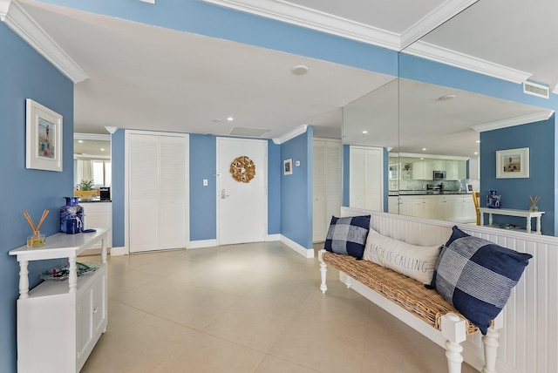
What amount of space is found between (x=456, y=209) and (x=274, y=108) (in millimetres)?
2213

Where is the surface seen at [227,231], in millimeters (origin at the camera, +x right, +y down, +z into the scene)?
(-1008, 887, 4824)

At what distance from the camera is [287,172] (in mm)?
4801

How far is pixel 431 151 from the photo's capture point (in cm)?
215

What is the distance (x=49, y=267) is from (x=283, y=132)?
3.56 m

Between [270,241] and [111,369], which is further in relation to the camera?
[270,241]

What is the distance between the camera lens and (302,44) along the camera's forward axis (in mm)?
1793

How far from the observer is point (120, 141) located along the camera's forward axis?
4.14 meters

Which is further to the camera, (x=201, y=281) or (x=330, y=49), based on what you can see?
(x=201, y=281)

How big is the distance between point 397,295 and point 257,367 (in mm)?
1034

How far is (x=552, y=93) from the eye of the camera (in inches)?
51.9

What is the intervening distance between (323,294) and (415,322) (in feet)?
2.96

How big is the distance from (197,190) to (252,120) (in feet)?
6.02

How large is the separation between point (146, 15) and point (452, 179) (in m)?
2.37

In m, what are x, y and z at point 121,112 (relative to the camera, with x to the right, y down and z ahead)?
(-2.09, -0.98, 3.25)

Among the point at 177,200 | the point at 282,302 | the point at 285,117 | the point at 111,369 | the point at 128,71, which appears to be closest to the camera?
the point at 111,369

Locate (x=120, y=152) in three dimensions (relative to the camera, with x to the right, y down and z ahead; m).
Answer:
(-2.69, -0.57, 4.14)

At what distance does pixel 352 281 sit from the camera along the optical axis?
280 cm

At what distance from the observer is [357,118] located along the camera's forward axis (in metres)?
2.84

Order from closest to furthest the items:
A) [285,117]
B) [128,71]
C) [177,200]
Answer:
1. [128,71]
2. [285,117]
3. [177,200]

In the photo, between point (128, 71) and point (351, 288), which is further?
point (351, 288)

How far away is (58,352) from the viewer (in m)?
1.41

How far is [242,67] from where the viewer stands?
199cm
